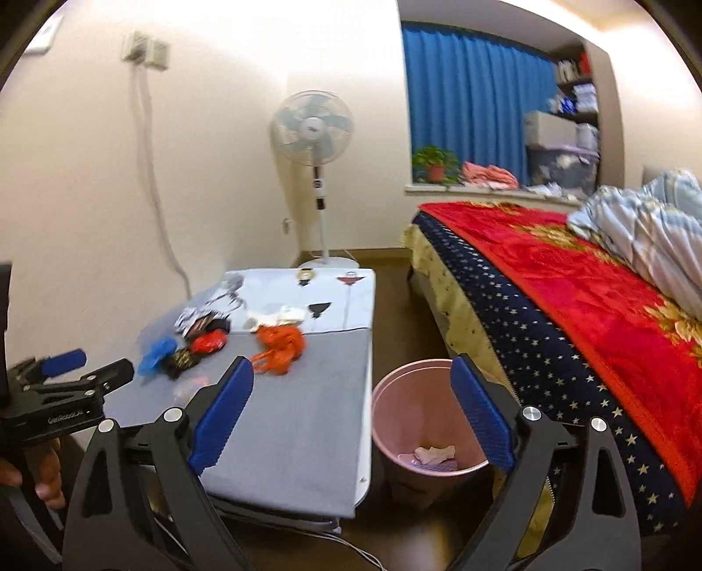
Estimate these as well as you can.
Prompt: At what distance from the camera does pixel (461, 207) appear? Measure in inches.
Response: 41.0 inches

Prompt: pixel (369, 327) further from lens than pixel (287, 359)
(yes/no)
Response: yes

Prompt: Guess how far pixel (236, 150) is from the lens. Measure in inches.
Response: 34.2 inches

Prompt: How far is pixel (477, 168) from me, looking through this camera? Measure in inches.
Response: 70.9 inches

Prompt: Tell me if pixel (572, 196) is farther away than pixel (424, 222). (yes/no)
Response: yes

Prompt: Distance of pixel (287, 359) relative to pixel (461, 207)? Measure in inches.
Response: 37.5 inches

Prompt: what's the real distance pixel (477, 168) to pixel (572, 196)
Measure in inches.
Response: 35.7 inches

